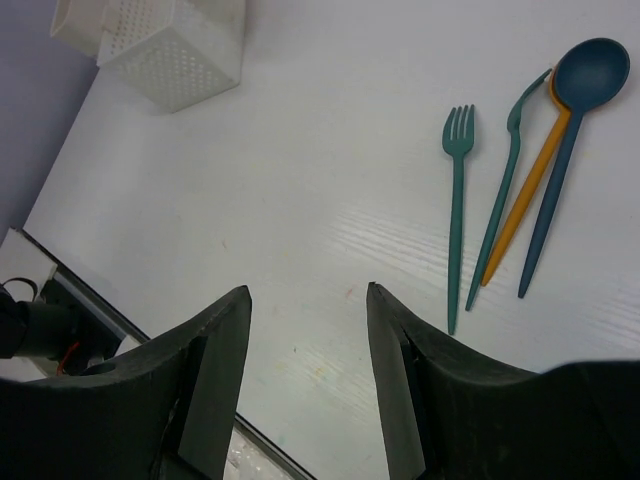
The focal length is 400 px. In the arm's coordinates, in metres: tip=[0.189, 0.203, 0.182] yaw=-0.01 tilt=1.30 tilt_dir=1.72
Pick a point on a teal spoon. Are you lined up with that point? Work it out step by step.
Teal spoon: pixel (516, 112)
Where the gripper would land if lowered vertically: (428, 342)
Gap right in the image ≈ 0.086 m
Gap up in the image ≈ 0.150 m
Image right, in the arm's axes = (cos(yaw), sin(yaw)) = (cos(-0.01), sin(-0.01)) = (1.000, -0.010)
Image up, in the arm's axes = (-sin(yaw), cos(yaw)) = (0.010, 1.000)
Move = gap right * image right + gap up * image up = 0.086 * (1.000, -0.010) + 0.150 * (0.010, 1.000) = (0.087, 0.149) m
Target = tip + move = (0.189, 0.203) + (0.087, 0.149) = (0.276, 0.352) m
Length of the move = sqrt(0.087^2 + 0.149^2) = 0.173 m
Lined up (within 0.02 m)? 0.173 >= 0.02, so no
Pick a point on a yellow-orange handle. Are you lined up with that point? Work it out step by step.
Yellow-orange handle: pixel (543, 160)
Where the gripper would land if lowered vertically: (428, 342)
Gap right in the image ≈ 0.095 m
Gap up in the image ≈ 0.111 m
Image right, in the arm's axes = (cos(yaw), sin(yaw)) = (cos(-0.01), sin(-0.01)) = (1.000, -0.010)
Image up, in the arm's axes = (-sin(yaw), cos(yaw)) = (0.010, 1.000)
Move = gap right * image right + gap up * image up = 0.095 * (1.000, -0.010) + 0.111 * (0.010, 1.000) = (0.096, 0.110) m
Target = tip + move = (0.189, 0.203) + (0.096, 0.110) = (0.285, 0.313) m
Length of the move = sqrt(0.096^2 + 0.110^2) = 0.146 m
Lined up (within 0.02 m)? 0.146 >= 0.02, so no
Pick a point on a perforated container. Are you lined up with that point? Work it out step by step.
Perforated container: pixel (174, 49)
Where the gripper would land if lowered vertically: (428, 342)
Gap right in the image ≈ -0.206 m
Gap up in the image ≈ 0.303 m
Image right, in the arm's axes = (cos(yaw), sin(yaw)) = (cos(-0.01), sin(-0.01)) = (1.000, -0.010)
Image up, in the arm's axes = (-sin(yaw), cos(yaw)) = (0.010, 1.000)
Move = gap right * image right + gap up * image up = -0.206 * (1.000, -0.010) + 0.303 * (0.010, 1.000) = (-0.203, 0.305) m
Target = tip + move = (0.189, 0.203) + (-0.203, 0.305) = (-0.014, 0.508) m
Length of the move = sqrt((-0.203)^2 + 0.305^2) = 0.366 m
Lined up (within 0.02 m)? 0.366 >= 0.02, so no
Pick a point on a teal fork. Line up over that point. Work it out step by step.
Teal fork: pixel (458, 127)
Where the gripper would land if lowered vertically: (428, 342)
Gap right in the image ≈ 0.045 m
Gap up in the image ≈ 0.152 m
Image right, in the arm's axes = (cos(yaw), sin(yaw)) = (cos(-0.01), sin(-0.01)) = (1.000, -0.010)
Image up, in the arm's axes = (-sin(yaw), cos(yaw)) = (0.010, 1.000)
Move = gap right * image right + gap up * image up = 0.045 * (1.000, -0.010) + 0.152 * (0.010, 1.000) = (0.047, 0.152) m
Target = tip + move = (0.189, 0.203) + (0.047, 0.152) = (0.236, 0.355) m
Length of the move = sqrt(0.047^2 + 0.152^2) = 0.159 m
Lined up already (within 0.02 m)? 0.159 >= 0.02, so no
